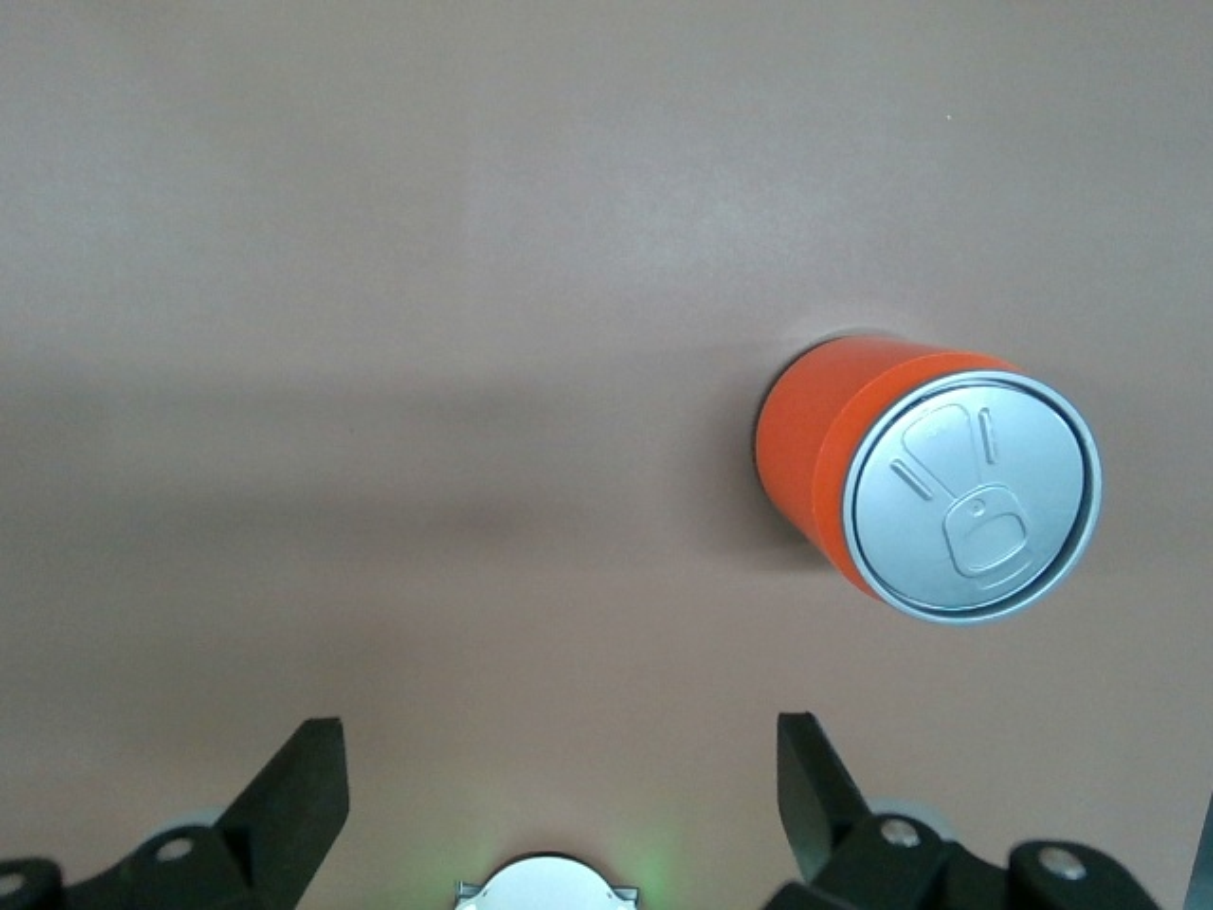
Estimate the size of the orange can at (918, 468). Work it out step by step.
True size ~ 25.2 cm
Edges: (768, 393), (1083, 551)
Size in the image = sqrt((1083 - 768)**2 + (551 - 393)**2) = 352 px
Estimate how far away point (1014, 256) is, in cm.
61.8
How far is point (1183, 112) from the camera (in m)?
0.60
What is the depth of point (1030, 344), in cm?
63.5
